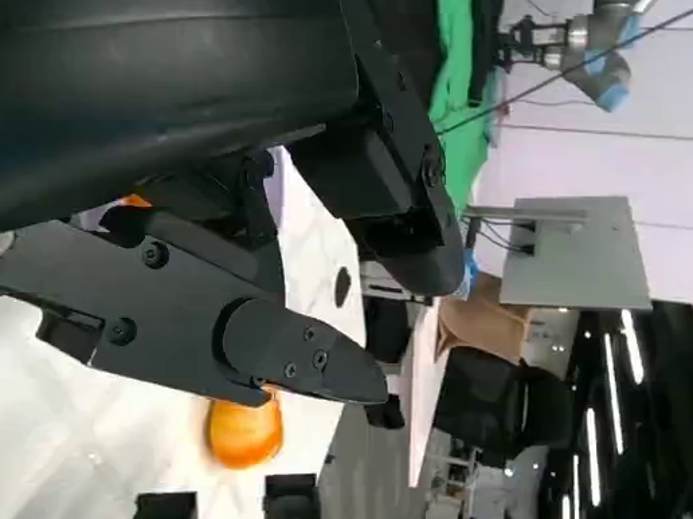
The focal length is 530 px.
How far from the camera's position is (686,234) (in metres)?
2.147

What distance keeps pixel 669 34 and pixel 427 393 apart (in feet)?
5.097

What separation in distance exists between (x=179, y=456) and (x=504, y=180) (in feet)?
7.023

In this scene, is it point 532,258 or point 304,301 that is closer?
point 304,301

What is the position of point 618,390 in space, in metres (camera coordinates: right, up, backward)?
(2.867, -1.396, -5.457)

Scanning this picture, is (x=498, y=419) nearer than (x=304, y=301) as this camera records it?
No

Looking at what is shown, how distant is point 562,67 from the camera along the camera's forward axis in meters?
1.257

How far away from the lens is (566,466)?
224.53 inches

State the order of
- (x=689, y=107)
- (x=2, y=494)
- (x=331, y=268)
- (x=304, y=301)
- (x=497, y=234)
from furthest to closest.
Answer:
(x=689, y=107) → (x=497, y=234) → (x=331, y=268) → (x=304, y=301) → (x=2, y=494)

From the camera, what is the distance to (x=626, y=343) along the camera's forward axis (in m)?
5.625

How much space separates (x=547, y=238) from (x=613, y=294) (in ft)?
0.969

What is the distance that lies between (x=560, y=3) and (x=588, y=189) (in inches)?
29.85

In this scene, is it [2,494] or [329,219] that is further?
[329,219]

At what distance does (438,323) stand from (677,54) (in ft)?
4.631

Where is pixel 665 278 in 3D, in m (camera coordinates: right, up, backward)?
(1.412, -0.085, -2.275)

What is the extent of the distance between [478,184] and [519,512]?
4.887 metres

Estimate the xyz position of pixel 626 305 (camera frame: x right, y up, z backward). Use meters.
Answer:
(0.667, -0.110, -1.232)

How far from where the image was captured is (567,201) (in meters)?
1.653

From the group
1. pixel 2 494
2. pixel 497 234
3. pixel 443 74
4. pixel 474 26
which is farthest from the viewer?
pixel 497 234

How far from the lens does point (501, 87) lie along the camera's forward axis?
170.8cm

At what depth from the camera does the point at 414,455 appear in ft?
4.488

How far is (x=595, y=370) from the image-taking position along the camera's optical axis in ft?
19.314

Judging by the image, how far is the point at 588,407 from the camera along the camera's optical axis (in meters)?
5.924
